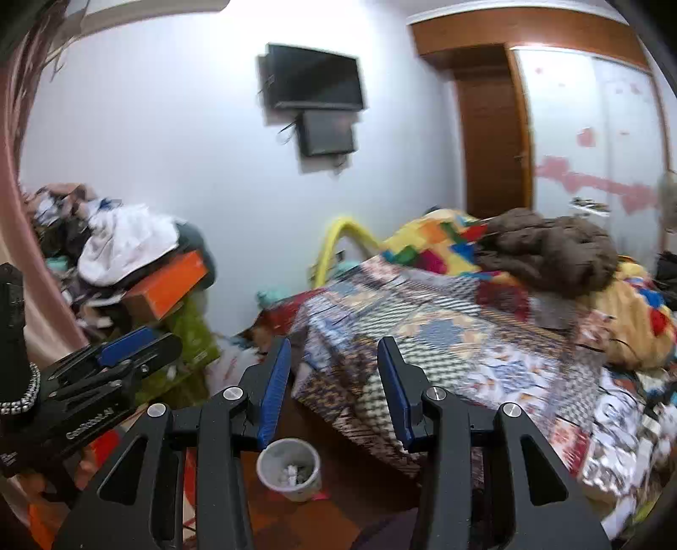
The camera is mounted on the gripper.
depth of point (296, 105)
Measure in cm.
Approximately 119.6cm.
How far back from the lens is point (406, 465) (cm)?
Approximately 44.9cm.
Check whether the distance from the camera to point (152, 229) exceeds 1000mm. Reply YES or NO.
NO.
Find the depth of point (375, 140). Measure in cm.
Approximately 174.6cm.
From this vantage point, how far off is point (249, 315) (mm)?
Approximately 1460mm.
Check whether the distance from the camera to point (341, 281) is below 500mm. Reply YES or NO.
NO.
